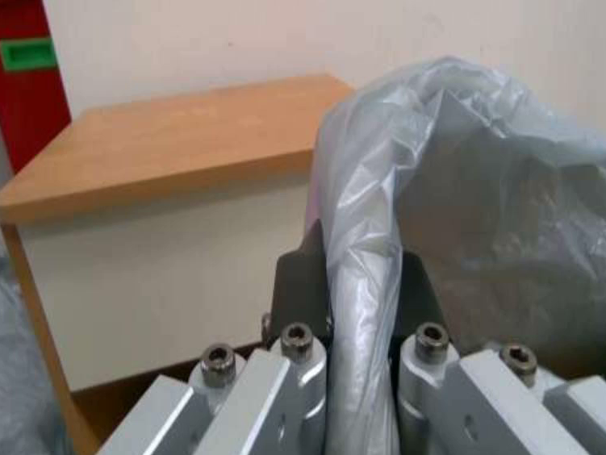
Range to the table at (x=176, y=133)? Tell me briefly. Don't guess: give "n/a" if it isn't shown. Close to 45.0 centimetres.
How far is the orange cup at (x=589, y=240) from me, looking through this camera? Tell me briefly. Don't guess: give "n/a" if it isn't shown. n/a
